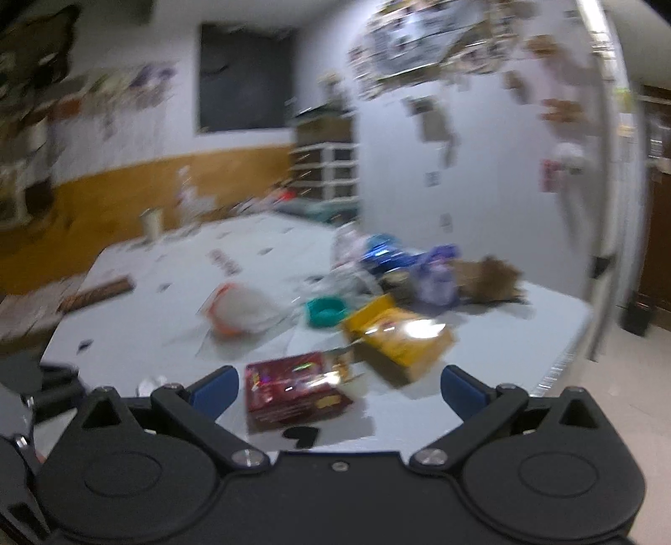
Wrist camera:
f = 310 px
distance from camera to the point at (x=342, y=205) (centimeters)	152.0
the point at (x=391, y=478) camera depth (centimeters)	5.1
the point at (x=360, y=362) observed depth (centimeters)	28.5
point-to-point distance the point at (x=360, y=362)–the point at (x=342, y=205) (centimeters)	132.9
